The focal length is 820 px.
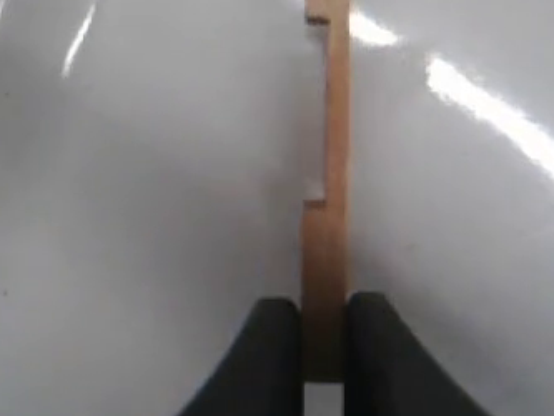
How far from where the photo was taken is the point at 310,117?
0.458 feet

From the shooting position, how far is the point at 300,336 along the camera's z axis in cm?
11.0

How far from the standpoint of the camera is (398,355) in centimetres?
9.7

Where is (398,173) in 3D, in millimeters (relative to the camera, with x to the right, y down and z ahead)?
(21, -6, 141)

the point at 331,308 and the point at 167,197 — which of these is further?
the point at 167,197

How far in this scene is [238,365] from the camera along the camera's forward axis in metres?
0.096

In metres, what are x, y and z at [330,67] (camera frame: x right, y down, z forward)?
(0.008, -0.020, 0.116)

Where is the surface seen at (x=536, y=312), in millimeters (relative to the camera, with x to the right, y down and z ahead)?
(45, 18, 143)

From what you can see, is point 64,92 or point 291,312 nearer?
point 291,312

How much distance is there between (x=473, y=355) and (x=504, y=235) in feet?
0.071

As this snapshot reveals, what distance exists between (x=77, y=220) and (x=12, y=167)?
14mm

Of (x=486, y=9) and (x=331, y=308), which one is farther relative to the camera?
(x=486, y=9)

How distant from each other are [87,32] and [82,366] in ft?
0.191

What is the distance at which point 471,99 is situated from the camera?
0.139 meters

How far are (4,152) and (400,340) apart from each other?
0.255 feet

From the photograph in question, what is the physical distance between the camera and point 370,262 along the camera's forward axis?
14.3 centimetres

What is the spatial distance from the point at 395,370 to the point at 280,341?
0.016 meters

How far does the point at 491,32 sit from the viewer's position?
5.40 inches

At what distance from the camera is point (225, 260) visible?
14.3cm

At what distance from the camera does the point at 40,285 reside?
0.475 ft

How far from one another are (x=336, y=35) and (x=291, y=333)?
0.042m
